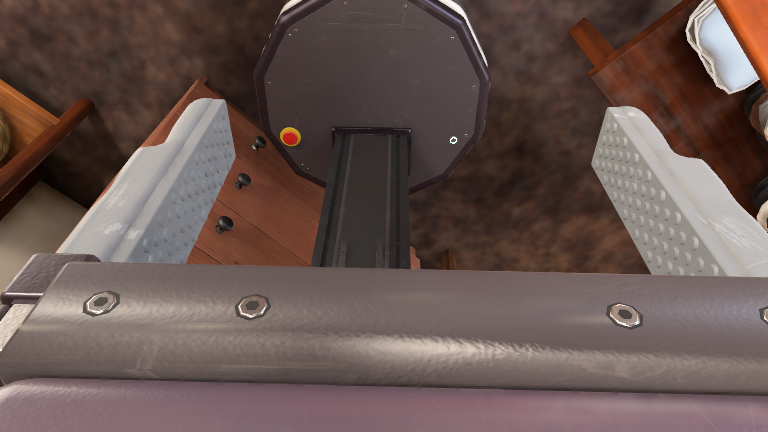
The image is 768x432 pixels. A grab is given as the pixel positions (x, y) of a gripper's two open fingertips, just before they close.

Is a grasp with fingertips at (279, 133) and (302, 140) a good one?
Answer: Yes

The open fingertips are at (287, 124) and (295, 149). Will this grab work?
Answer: Yes

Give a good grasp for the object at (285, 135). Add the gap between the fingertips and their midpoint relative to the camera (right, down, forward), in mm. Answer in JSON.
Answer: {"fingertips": [[278, 132], [302, 141]], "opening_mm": 57, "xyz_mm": [-214, -181, 1218]}

